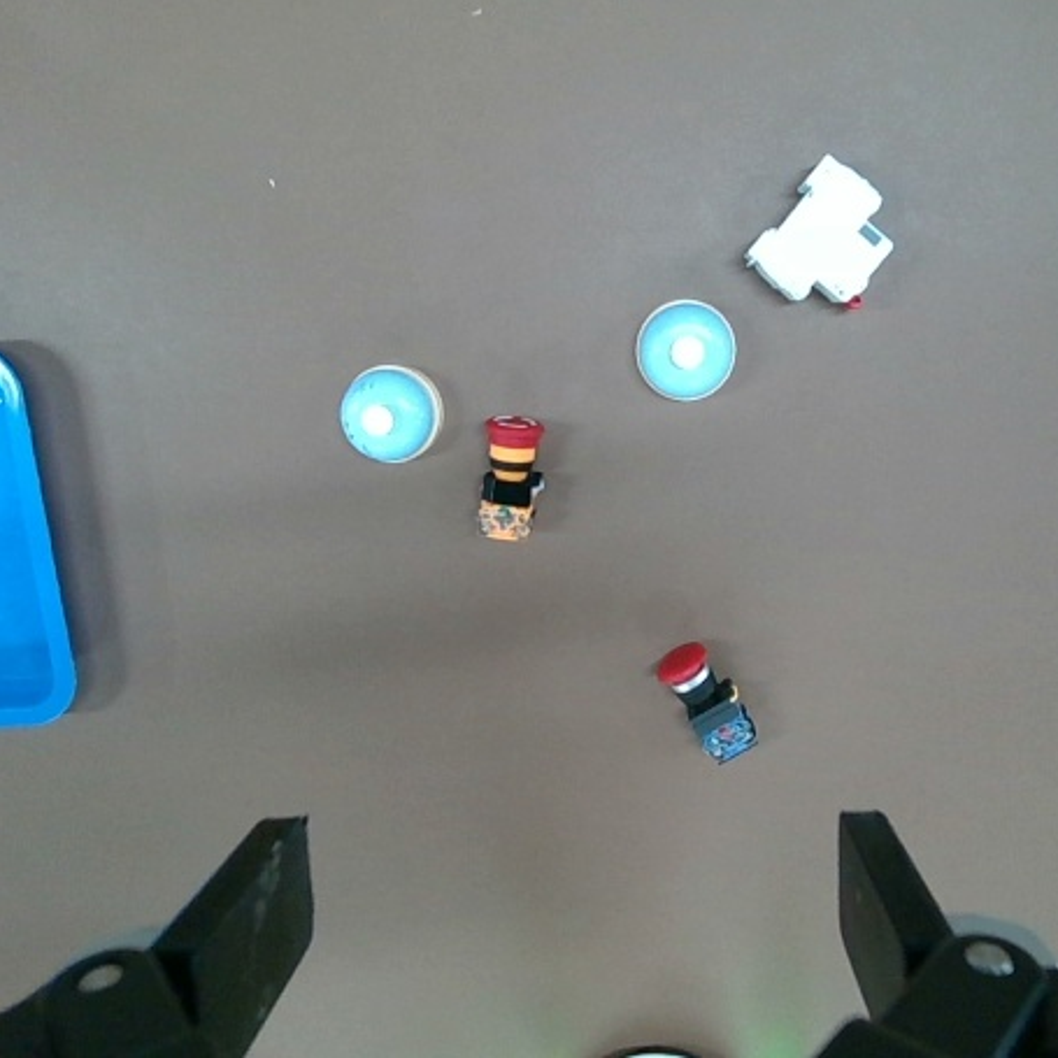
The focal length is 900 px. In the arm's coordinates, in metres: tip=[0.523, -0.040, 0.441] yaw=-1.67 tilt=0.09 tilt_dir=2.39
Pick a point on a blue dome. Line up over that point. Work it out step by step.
Blue dome: pixel (687, 342)
Going straight down, the gripper lands at: (647, 467)
Error right in the image ≈ 0.026 m
Error up in the image ≈ 0.082 m
Image right, in the arm's axes = (cos(yaw), sin(yaw)) = (cos(-1.67), sin(-1.67)) = (-0.099, -0.995)
Image up, in the arm's axes = (-sin(yaw), cos(yaw)) = (0.995, -0.099)
Move = error right × image right + error up × image up = 0.026 × (-0.099, -0.995) + 0.082 × (0.995, -0.099) = (0.079, -0.034) m
New position = tip + move = (0.523, -0.040) + (0.079, -0.034) = (0.602, -0.074) m
Distance to move = √(0.079² + (-0.034)²) = 0.086 m
Already lined up (within 0.02 m)? 0.086 ≥ 0.02, so no
